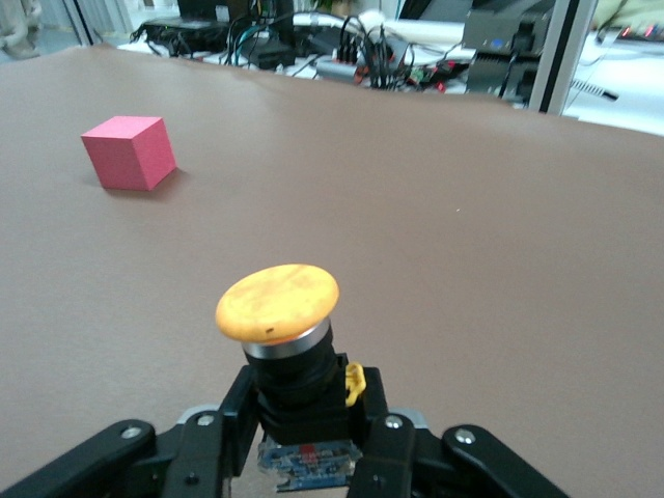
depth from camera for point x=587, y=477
18.9 cm
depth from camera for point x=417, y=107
60.4 cm
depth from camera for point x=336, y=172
44.4 cm
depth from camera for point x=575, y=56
48.1 cm
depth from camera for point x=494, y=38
61.1 cm
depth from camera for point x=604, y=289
28.7 cm
